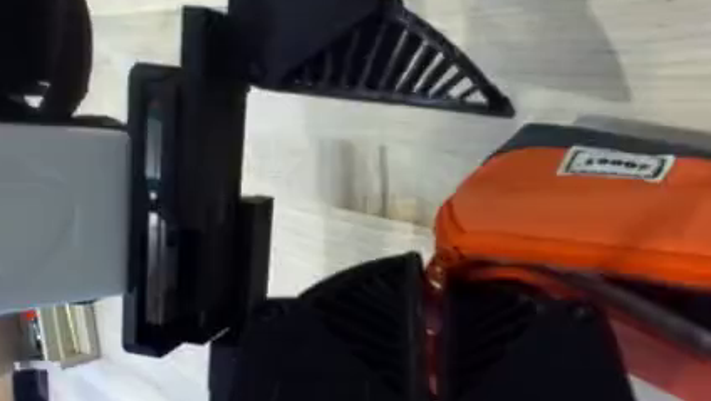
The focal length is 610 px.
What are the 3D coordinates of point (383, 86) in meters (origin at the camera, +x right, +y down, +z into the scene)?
(0.010, -0.040, 0.216)

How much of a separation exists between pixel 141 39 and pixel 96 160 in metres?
0.421

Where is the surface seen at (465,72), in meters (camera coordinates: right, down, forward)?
(0.038, -0.044, 0.210)

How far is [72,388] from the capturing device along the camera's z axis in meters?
0.793

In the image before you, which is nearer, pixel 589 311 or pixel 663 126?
pixel 589 311

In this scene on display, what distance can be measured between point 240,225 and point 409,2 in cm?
18.2

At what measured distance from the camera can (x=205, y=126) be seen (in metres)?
0.210

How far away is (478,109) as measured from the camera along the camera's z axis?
218 millimetres

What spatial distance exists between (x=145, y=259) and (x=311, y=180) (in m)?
0.226

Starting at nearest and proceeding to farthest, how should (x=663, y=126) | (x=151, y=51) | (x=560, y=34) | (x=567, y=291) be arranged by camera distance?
(x=567, y=291) → (x=663, y=126) → (x=560, y=34) → (x=151, y=51)

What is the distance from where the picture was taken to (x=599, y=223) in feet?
0.628

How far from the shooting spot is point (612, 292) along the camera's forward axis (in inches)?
7.34

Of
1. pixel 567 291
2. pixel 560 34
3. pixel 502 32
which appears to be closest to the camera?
pixel 567 291

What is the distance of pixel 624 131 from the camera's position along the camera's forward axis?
0.905 ft

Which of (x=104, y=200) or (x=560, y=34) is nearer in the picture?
(x=104, y=200)

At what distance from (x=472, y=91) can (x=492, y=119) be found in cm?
11.5

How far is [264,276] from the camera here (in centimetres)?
27.1

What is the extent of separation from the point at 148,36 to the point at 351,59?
420 millimetres

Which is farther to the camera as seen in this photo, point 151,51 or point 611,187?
point 151,51

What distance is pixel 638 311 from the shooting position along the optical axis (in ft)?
0.607

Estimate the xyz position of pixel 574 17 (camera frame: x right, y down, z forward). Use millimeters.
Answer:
(106, -88, 289)

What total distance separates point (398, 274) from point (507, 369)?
0.049m

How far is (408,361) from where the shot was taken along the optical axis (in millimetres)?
130
